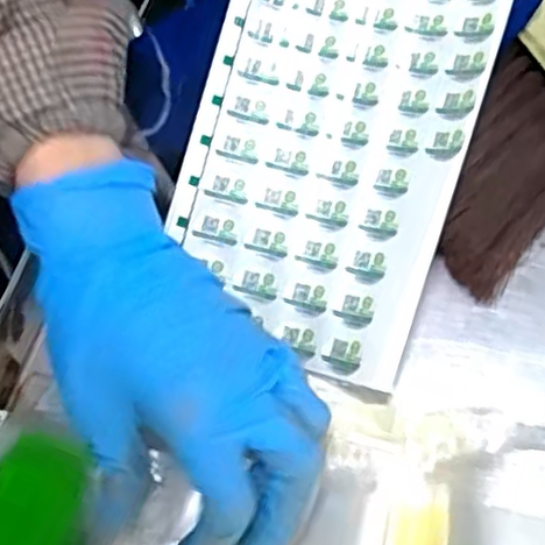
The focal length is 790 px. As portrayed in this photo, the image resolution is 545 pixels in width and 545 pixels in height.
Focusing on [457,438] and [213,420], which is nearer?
[213,420]

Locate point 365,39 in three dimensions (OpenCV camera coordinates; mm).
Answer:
(48, -121, 393)

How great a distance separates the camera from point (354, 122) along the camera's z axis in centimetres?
38.9

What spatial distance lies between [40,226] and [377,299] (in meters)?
0.151

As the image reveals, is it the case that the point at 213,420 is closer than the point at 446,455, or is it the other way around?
the point at 213,420

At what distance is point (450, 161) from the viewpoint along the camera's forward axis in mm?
361

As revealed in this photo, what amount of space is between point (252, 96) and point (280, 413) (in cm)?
16.4

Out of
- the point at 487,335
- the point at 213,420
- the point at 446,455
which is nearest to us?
the point at 213,420

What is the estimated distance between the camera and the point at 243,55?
15.56 inches

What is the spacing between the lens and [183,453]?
0.308 meters

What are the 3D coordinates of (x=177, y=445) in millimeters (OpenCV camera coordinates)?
(-34, 62, 309)

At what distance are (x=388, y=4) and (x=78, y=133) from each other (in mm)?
176

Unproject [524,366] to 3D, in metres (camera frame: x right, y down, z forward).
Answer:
(0.118, 0.043, 0.370)

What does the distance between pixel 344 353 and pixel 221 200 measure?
9.7 cm

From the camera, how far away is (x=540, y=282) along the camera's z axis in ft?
1.275

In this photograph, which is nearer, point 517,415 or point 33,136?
point 33,136

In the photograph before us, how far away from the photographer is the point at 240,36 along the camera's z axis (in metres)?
0.392

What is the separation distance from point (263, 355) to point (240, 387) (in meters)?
0.025

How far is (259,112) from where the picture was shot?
397 millimetres

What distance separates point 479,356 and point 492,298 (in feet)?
0.097

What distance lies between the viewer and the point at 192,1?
17.45 inches

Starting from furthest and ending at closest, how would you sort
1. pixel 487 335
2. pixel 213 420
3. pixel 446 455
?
pixel 487 335 → pixel 446 455 → pixel 213 420

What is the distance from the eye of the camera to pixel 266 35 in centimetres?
39.9
